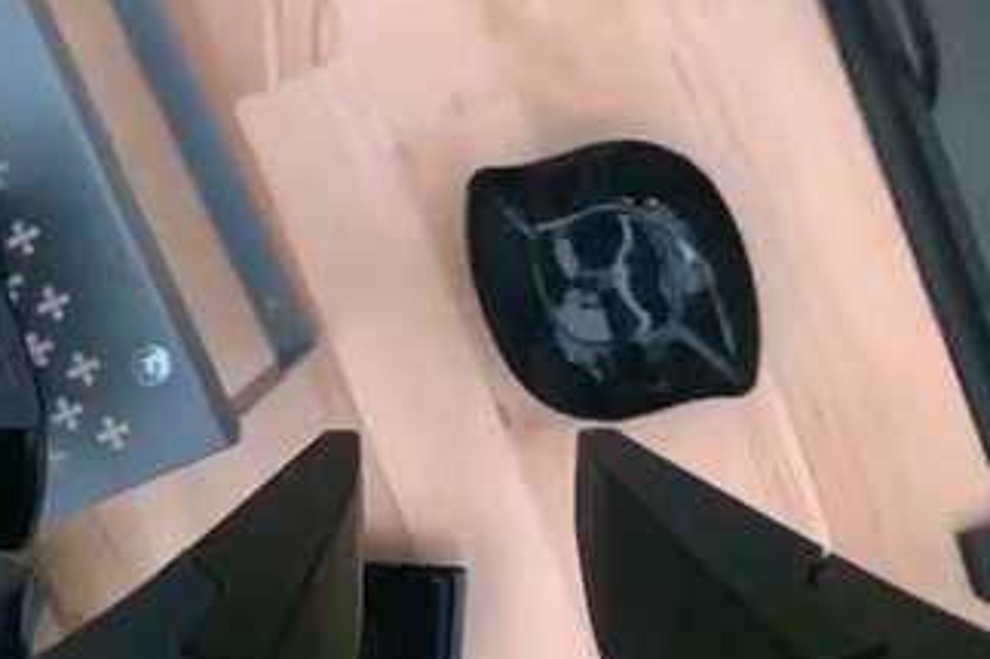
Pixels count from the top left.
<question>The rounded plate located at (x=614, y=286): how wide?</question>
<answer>Probably around 0.089 meters.</answer>
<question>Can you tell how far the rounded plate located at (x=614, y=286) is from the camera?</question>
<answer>Close to 0.328 meters.</answer>
